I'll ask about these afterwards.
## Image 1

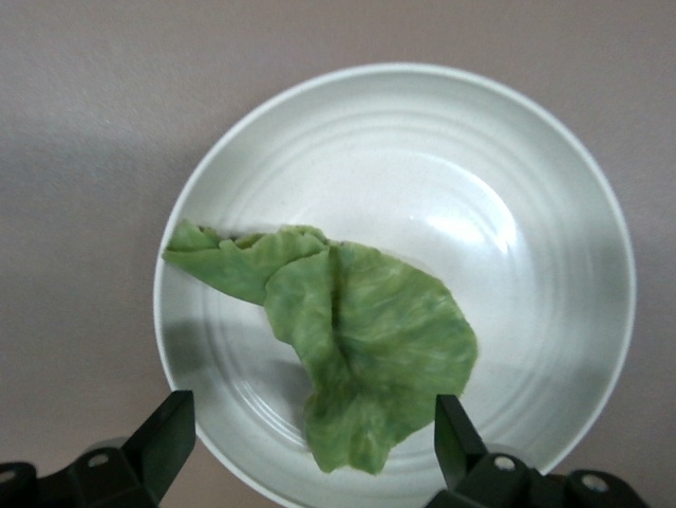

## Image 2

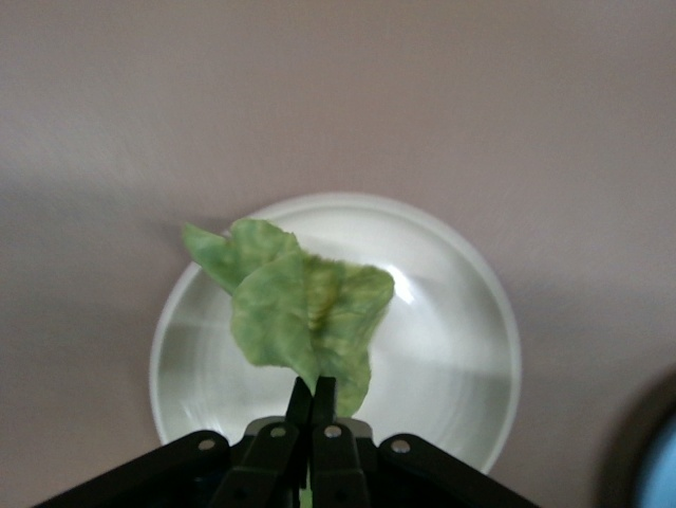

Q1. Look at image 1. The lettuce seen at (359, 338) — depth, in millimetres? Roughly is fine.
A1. 174 mm.

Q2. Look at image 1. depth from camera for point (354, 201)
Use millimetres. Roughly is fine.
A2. 178 mm.

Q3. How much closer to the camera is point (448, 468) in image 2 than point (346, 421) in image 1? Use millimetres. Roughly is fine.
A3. 80 mm.

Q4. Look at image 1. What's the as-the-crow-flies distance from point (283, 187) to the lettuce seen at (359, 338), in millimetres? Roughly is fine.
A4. 72 mm.

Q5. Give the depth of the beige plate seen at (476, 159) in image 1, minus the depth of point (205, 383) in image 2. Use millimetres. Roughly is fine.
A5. -58 mm.

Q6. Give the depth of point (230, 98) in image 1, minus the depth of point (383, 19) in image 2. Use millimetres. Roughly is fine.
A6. -61 mm.

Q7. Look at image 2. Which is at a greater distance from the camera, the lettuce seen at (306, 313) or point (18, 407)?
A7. Point (18, 407).

